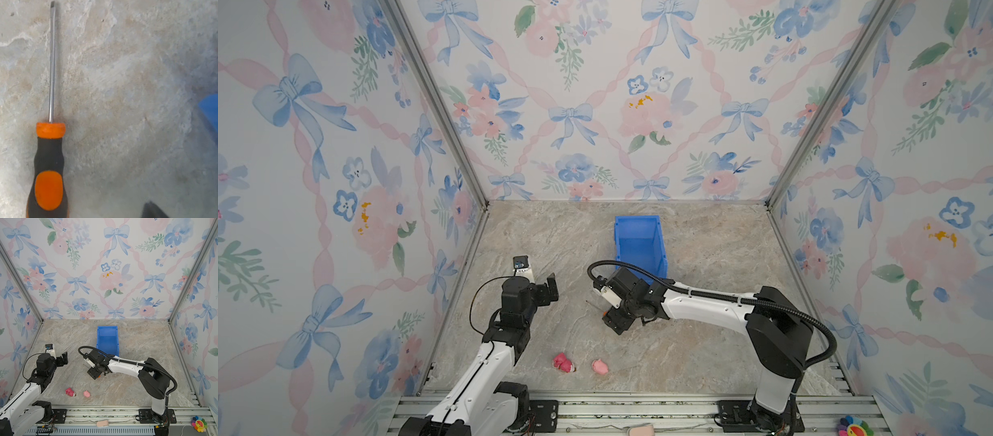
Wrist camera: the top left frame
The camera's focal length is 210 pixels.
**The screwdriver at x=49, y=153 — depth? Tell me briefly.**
Somewhere near 12.7 cm.

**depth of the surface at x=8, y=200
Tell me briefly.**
Estimated at 13.6 cm.

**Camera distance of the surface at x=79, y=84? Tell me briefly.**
That's 14.2 cm.

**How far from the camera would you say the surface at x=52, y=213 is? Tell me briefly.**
The surface at x=52, y=213 sits about 12.1 cm away.

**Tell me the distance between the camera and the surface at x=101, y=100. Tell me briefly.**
Roughly 14.6 cm from the viewpoint.

